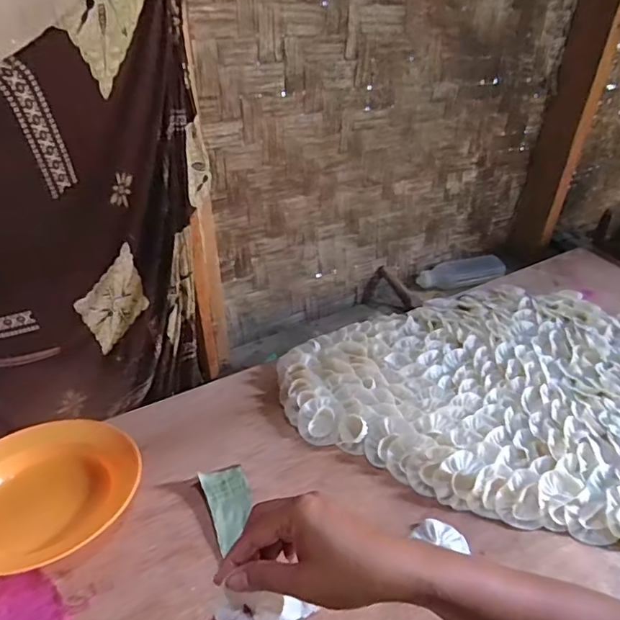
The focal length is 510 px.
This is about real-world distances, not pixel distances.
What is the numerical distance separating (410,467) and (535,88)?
2.827 ft

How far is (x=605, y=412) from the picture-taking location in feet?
2.410

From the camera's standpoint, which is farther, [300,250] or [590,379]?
[300,250]

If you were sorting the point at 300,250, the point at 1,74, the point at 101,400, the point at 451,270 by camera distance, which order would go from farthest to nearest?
1. the point at 451,270
2. the point at 300,250
3. the point at 101,400
4. the point at 1,74

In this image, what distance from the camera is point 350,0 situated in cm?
80.6

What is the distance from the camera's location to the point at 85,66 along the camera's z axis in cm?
58.3

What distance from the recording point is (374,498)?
657 millimetres

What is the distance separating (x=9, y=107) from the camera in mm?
569

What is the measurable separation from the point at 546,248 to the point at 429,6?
2.183 ft

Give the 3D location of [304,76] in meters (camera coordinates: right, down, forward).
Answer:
(-0.004, -0.374, 0.845)

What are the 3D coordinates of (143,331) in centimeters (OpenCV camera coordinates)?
(-23.5, 3.3, 77.3)

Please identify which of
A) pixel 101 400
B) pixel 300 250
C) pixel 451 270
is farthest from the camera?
pixel 451 270

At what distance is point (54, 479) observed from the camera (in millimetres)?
677

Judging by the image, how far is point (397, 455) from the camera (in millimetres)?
691

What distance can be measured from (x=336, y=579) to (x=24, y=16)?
67.0cm

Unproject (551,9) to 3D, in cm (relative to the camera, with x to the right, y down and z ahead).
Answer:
(47.6, -58.6, 97.3)

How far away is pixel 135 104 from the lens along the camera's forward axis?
0.623m

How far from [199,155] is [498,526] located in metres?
0.613

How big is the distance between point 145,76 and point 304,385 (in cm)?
46.2

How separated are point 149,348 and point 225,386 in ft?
0.432

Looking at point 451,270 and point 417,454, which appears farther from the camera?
point 451,270

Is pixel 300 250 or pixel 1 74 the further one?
pixel 300 250

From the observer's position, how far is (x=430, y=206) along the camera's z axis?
44.60 inches
